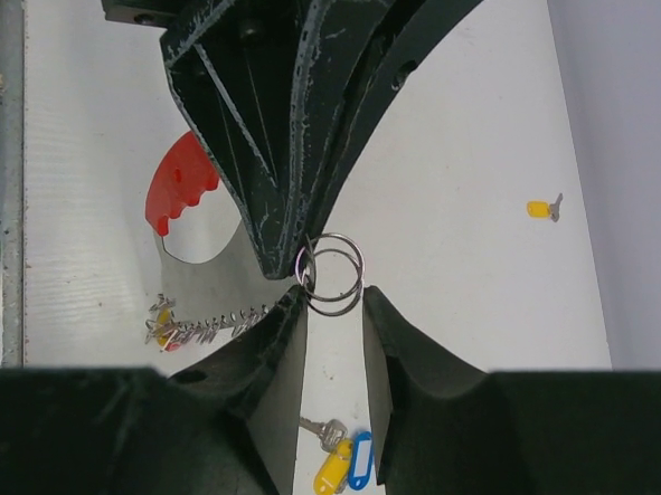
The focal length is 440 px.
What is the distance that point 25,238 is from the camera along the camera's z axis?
270 millimetres

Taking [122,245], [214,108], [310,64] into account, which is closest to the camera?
[310,64]

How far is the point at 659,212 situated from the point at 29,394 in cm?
74.8

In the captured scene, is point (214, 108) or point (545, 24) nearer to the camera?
point (214, 108)

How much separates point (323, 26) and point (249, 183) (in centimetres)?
6.5

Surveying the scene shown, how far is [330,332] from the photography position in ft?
1.240

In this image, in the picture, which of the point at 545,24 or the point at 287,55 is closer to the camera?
the point at 287,55

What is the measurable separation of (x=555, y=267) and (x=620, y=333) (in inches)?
6.62

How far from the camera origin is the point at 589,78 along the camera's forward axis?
2.201 feet

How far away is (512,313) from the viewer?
51.9cm

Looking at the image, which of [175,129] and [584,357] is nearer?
[175,129]

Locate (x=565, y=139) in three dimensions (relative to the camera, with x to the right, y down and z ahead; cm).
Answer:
(36.3, -16.8, 65.9)

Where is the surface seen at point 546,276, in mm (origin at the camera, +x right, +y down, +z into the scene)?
(287, 39, 570)

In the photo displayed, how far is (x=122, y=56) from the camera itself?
31.9 cm

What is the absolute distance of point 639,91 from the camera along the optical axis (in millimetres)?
617

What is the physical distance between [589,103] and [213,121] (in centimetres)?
71.6

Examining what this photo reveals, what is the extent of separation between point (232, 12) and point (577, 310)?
631 mm

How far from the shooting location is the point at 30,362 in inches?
10.32

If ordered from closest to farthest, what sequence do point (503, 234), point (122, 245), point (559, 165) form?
1. point (122, 245)
2. point (503, 234)
3. point (559, 165)

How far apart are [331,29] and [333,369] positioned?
1.039ft

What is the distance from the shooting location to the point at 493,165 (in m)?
0.546

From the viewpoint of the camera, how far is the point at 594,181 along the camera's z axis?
666 millimetres

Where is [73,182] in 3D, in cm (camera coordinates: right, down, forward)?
(-17.0, -4.3, 28.8)
